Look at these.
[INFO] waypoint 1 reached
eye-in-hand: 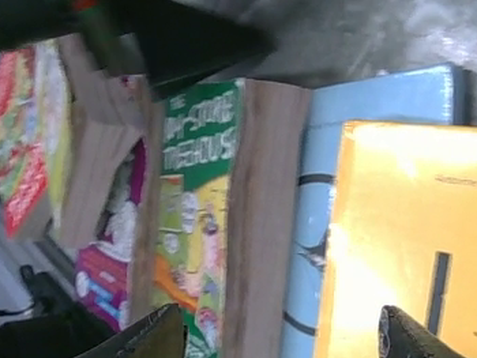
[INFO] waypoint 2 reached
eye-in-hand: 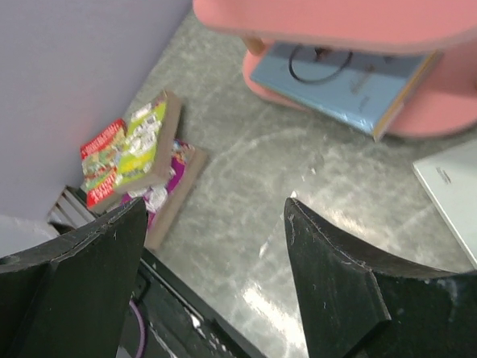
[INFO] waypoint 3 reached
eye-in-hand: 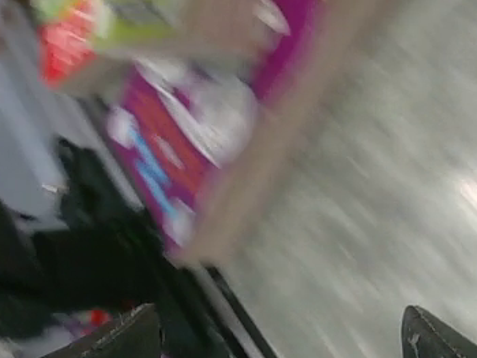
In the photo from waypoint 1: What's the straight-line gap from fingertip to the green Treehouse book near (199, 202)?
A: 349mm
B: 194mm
B
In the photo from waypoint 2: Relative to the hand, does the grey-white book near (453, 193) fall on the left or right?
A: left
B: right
B
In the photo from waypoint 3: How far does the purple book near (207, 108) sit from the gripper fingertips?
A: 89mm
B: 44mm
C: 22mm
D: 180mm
D
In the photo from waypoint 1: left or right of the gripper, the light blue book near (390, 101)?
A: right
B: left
A
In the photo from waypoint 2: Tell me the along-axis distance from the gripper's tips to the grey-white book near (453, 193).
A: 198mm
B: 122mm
B
